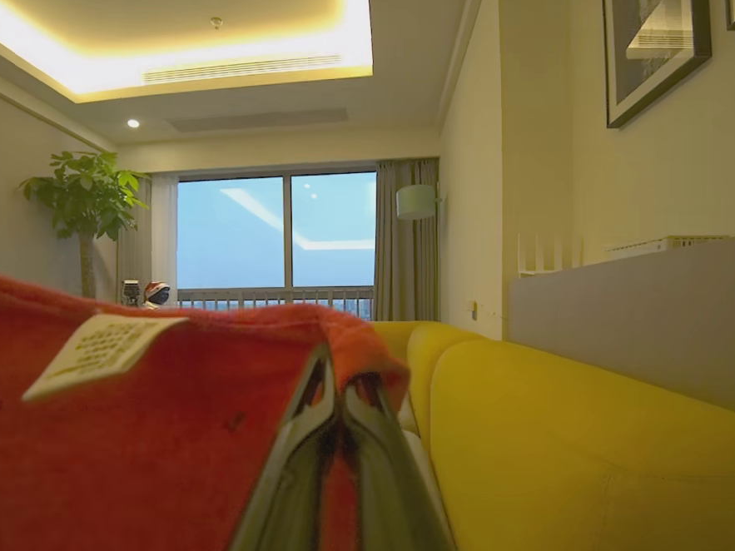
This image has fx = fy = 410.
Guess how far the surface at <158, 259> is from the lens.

391.8 cm

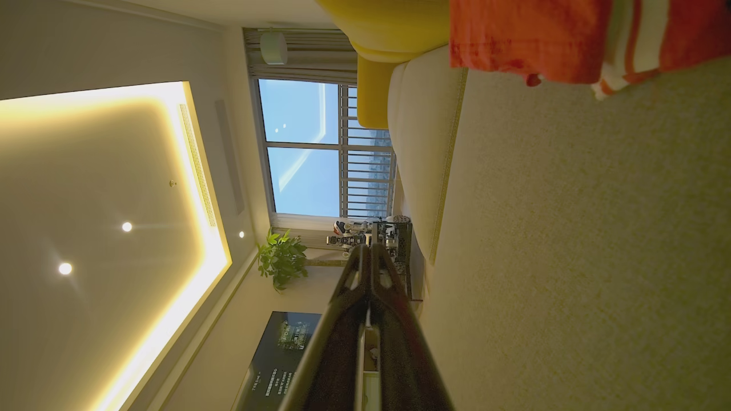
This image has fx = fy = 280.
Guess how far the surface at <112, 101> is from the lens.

217.1 cm

